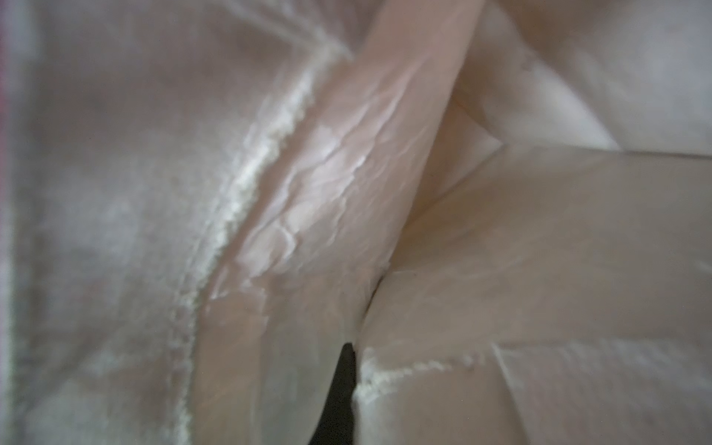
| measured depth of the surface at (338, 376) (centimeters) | 7.5 |
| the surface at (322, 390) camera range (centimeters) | 11.5 |
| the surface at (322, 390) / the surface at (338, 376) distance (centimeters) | 5.0 |
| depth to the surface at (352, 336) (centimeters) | 12.6 |
